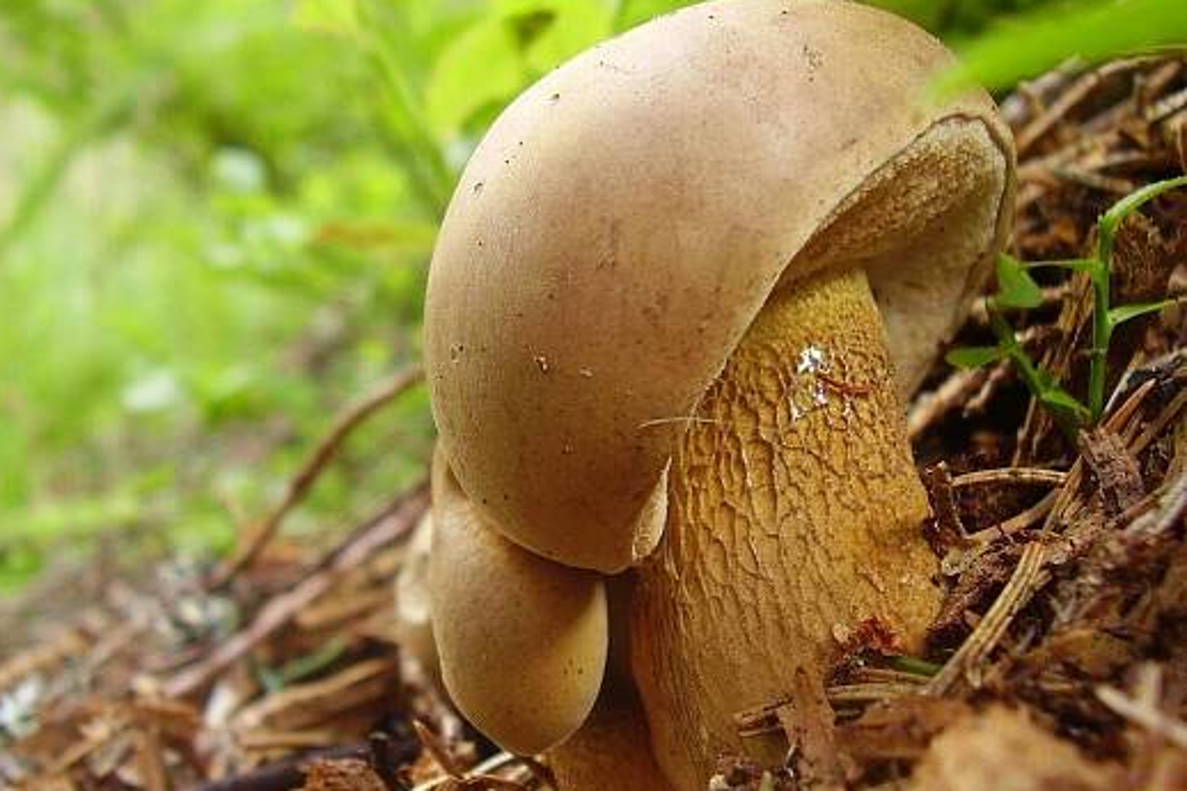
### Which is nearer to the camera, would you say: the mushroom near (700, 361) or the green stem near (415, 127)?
The mushroom is nearer the lens.

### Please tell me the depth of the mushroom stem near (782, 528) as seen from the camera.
7.5 inches from the camera.

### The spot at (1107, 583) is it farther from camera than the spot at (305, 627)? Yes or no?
no

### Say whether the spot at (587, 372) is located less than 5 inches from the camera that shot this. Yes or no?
no

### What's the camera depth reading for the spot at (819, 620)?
Its depth is about 7.4 inches.

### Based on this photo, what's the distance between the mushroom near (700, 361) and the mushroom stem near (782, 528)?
It comes to 1.1 inches.

